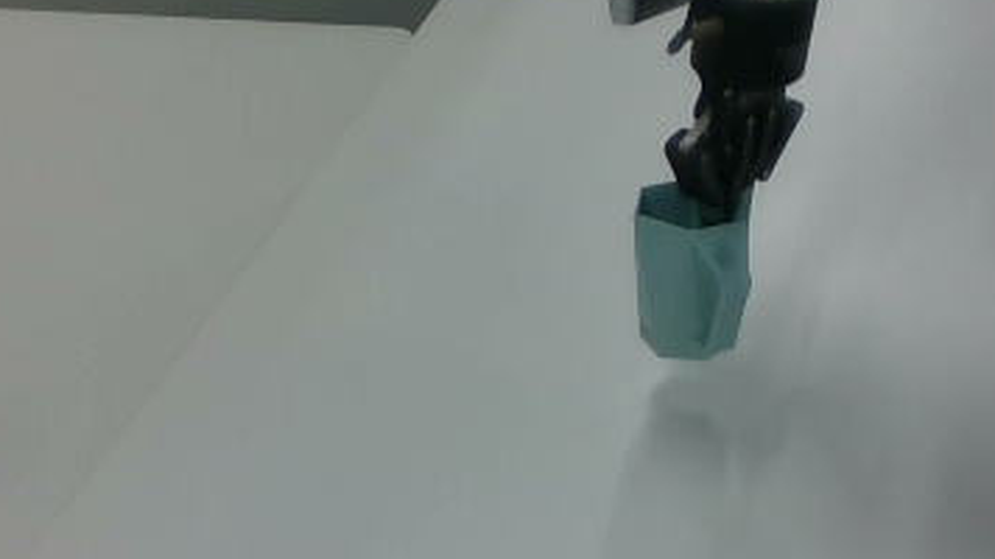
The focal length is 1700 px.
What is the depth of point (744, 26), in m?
1.066
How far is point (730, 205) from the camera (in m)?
1.156
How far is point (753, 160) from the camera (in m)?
1.148
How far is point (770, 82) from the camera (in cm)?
108.4
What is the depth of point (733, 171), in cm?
113.4
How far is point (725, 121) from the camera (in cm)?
110.3
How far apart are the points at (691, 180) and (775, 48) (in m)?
0.108
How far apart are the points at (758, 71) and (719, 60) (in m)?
0.026
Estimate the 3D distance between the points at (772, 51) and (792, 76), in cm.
2.6
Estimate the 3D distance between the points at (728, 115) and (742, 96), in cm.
1.6
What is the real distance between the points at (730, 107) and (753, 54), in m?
0.041
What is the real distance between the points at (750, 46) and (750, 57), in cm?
0.7
